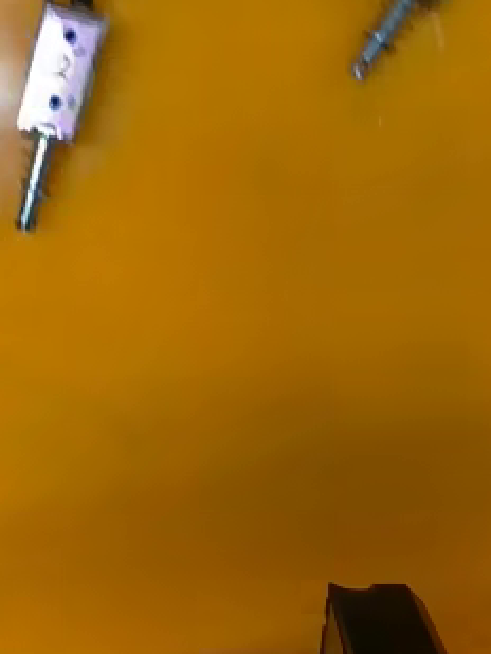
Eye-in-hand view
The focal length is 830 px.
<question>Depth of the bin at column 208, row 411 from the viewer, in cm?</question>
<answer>~21.8 cm</answer>
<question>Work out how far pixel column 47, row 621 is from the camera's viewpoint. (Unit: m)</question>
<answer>~0.226 m</answer>
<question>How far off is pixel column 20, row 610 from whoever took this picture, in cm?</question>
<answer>~22.4 cm</answer>
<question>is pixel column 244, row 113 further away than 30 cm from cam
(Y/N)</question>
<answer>N</answer>
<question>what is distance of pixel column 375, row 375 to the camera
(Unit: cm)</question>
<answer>~22.2 cm</answer>
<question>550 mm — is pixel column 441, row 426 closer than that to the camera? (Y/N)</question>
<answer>Y</answer>
